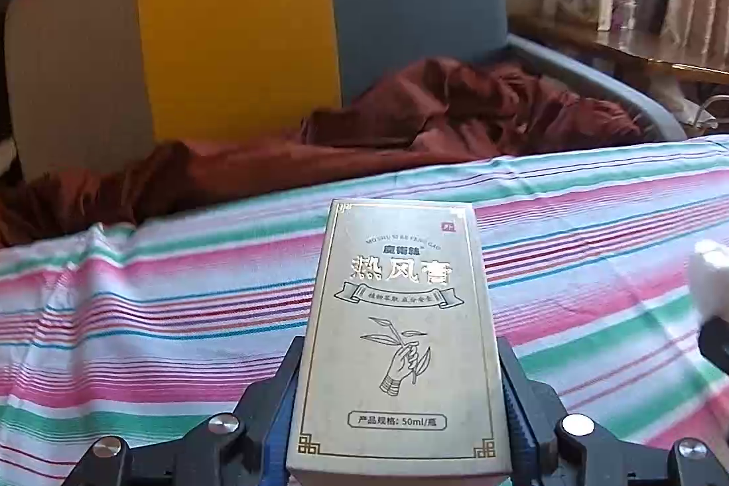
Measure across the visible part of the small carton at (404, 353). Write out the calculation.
True size ≈ 5.0 cm
Endpoints: (303, 351), (497, 355)
Apparent size = √((497 - 303)² + (355 - 351)²) = 194 px
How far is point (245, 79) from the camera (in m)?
0.687
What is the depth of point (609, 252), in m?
0.232
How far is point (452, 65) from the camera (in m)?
0.468
